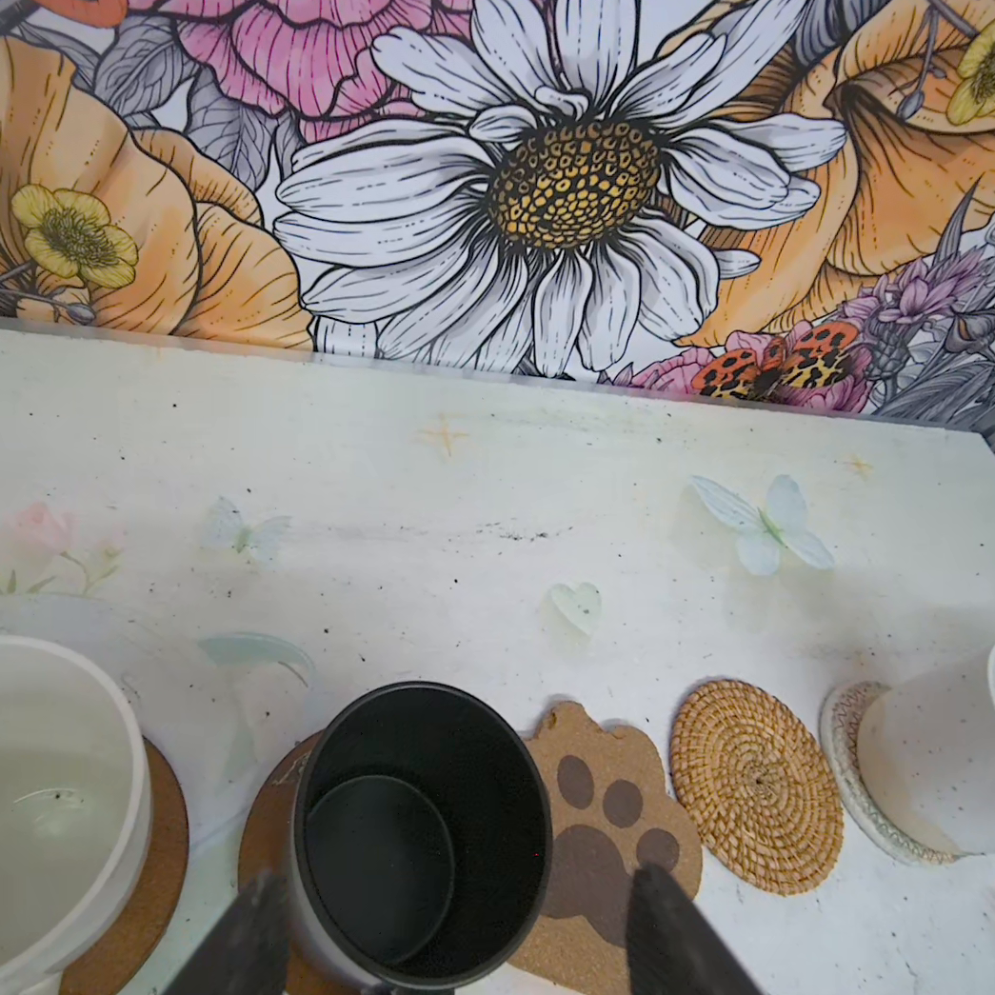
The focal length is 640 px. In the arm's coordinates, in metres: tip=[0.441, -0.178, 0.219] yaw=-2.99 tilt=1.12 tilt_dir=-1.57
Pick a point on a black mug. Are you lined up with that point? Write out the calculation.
Black mug: at (421, 831)
Spot straight below the gripper: (350, 972)
Gap right in the image ≈ 0.041 m
Gap up in the image ≈ 0.055 m
Image right, in the arm's axes = (cos(yaw), sin(yaw)) = (cos(-2.99), sin(-2.99)) = (-0.989, -0.151)
Image up, in the arm's axes = (-sin(yaw), cos(yaw)) = (0.151, -0.989)
Move = gap right * image right + gap up * image up = 0.041 * (-0.989, -0.151) + 0.055 * (0.151, -0.989) = (-0.032, -0.061) m
Goal = tip + move = (0.441, -0.178) + (-0.032, -0.061) = (0.409, -0.239) m
Length of the move = sqrt((-0.032)^2 + (-0.061)^2) = 0.069 m
Lined up (within 0.02 m)? 0.069 >= 0.02, so no
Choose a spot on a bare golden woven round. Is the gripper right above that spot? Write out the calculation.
Bare golden woven round: at (754, 788)
Spot straight below the gripper: (350, 972)
Gap right in the image ≈ 0.231 m
Gap up in the image ≈ 0.089 m
Image right, in the arm's axes = (cos(yaw), sin(yaw)) = (cos(-2.99), sin(-2.99)) = (-0.989, -0.151)
Image up, in the arm's axes = (-sin(yaw), cos(yaw)) = (0.151, -0.989)
Move = gap right * image right + gap up * image up = 0.231 * (-0.989, -0.151) + 0.089 * (0.151, -0.989) = (-0.215, -0.123) m
Goal = tip + move = (0.441, -0.178) + (-0.215, -0.123) = (0.226, -0.301) m
Length of the move = sqrt((-0.215)^2 + (-0.123)^2) = 0.248 m
Lined up (within 0.02 m)? 0.248 >= 0.02, so no
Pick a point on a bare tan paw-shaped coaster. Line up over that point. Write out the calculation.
Bare tan paw-shaped coaster: at (621, 831)
Spot straight below the gripper: (350, 972)
Gap right in the image ≈ 0.144 m
Gap up in the image ≈ 0.063 m
Image right, in the arm's axes = (cos(yaw), sin(yaw)) = (cos(-2.99), sin(-2.99)) = (-0.989, -0.151)
Image up, in the arm's axes = (-sin(yaw), cos(yaw)) = (0.151, -0.989)
Move = gap right * image right + gap up * image up = 0.144 * (-0.989, -0.151) + 0.063 * (0.151, -0.989) = (-0.133, -0.084) m
Goal = tip + move = (0.441, -0.178) + (-0.133, -0.084) = (0.308, -0.262) m
Length of the move = sqrt((-0.133)^2 + (-0.084)^2) = 0.157 m
Lined up already (within 0.02 m)? 0.157 >= 0.02, so no
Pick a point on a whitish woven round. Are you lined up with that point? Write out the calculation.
Whitish woven round: at (849, 774)
Spot straight below the gripper: (350, 972)
Gap right in the image ≈ 0.300 m
Gap up in the image ≈ 0.102 m
Image right, in the arm's axes = (cos(yaw), sin(yaw)) = (cos(-2.99), sin(-2.99)) = (-0.989, -0.151)
Image up, in the arm's axes = (-sin(yaw), cos(yaw)) = (0.151, -0.989)
Move = gap right * image right + gap up * image up = 0.300 * (-0.989, -0.151) + 0.102 * (0.151, -0.989) = (-0.281, -0.146) m
Goal = tip + move = (0.441, -0.178) + (-0.281, -0.146) = (0.160, -0.324) m
Length of the move = sqrt((-0.281)^2 + (-0.146)^2) = 0.317 m
Lined up (within 0.02 m)? 0.317 >= 0.02, so no
